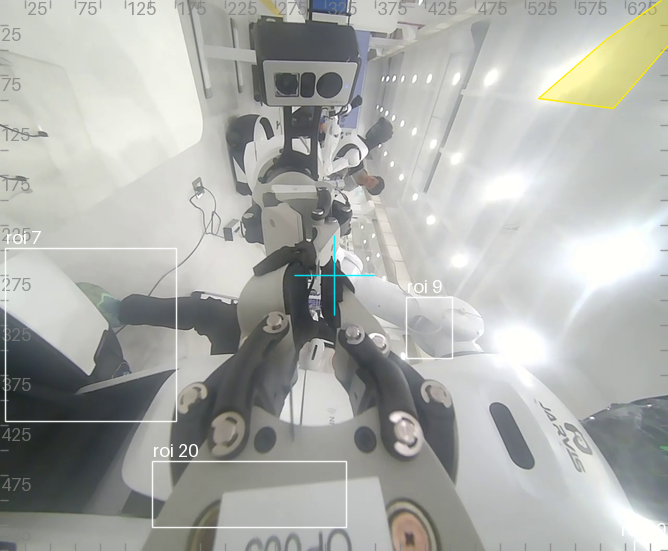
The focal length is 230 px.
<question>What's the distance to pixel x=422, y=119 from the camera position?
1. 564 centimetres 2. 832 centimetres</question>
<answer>1.</answer>
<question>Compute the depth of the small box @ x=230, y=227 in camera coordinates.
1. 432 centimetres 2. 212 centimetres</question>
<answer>2.</answer>
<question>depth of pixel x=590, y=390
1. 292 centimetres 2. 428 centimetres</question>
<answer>1.</answer>
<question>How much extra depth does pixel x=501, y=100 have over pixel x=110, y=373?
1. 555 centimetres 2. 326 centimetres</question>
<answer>2.</answer>
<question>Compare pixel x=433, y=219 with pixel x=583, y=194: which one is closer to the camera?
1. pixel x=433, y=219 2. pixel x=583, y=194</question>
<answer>2.</answer>
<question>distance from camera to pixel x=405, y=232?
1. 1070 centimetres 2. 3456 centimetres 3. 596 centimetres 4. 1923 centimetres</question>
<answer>3.</answer>
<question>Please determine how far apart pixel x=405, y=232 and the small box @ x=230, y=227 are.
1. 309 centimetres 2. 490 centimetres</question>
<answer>2.</answer>
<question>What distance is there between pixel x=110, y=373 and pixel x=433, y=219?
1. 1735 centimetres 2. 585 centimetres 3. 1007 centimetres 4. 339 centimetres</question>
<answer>2.</answer>
